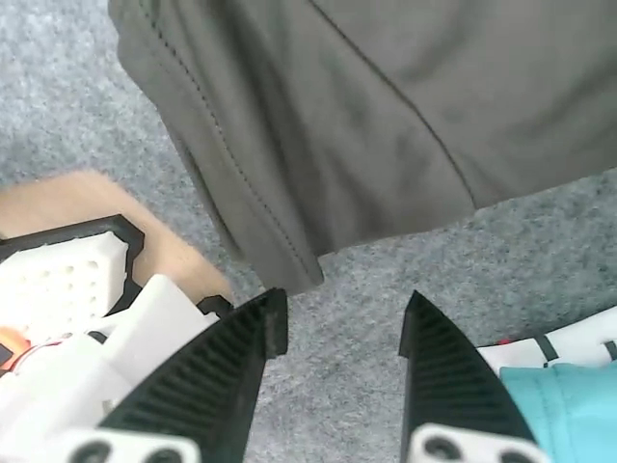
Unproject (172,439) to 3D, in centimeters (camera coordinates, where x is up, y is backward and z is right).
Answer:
(-3.6, -7.4, -2.2)

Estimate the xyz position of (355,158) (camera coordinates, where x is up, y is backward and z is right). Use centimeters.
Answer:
(2.6, -16.2, 1.9)

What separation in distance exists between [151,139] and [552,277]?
16.9 centimetres

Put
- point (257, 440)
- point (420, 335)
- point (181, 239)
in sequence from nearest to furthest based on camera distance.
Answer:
point (420, 335) → point (181, 239) → point (257, 440)

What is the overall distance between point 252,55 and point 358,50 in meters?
0.035

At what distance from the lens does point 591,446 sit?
0.530ft

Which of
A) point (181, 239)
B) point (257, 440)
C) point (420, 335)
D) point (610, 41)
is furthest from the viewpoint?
point (257, 440)

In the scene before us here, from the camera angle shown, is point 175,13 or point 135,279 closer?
point 175,13

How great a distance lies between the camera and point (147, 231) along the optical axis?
0.592 ft

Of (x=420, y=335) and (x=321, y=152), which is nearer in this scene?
(x=420, y=335)

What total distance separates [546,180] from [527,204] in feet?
0.035

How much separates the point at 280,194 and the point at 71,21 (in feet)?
0.294

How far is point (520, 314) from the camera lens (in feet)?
0.629

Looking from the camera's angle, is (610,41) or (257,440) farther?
(257,440)

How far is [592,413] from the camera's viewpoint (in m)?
0.157

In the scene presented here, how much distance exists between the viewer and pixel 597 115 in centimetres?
15.2

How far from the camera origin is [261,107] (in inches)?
6.07

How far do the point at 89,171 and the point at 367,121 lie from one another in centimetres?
10.7

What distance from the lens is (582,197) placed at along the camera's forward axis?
6.55 inches

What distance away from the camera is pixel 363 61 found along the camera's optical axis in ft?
0.479

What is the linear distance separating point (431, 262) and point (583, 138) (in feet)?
0.232

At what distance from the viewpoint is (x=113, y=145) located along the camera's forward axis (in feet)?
0.534

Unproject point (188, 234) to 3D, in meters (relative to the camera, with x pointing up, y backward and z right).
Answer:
(-0.003, -0.180, -0.048)
